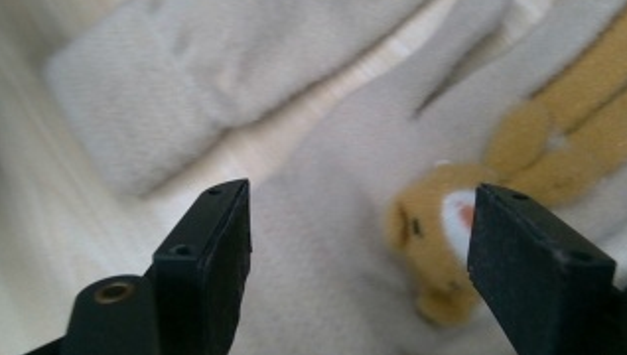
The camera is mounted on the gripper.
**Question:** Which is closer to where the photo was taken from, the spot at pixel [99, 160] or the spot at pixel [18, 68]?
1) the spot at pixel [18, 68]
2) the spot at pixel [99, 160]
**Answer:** 2

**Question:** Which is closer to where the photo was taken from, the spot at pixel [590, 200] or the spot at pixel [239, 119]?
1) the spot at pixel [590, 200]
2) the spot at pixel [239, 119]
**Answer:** 1

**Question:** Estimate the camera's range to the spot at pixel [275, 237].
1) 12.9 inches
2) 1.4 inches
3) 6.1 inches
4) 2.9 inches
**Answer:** 3

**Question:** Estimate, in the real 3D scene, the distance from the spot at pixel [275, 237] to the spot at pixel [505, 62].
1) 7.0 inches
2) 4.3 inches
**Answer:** 2

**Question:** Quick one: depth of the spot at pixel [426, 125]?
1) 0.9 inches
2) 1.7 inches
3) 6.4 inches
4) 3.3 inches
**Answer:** 3

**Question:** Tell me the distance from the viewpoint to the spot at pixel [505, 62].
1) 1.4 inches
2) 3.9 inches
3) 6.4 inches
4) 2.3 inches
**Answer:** 3

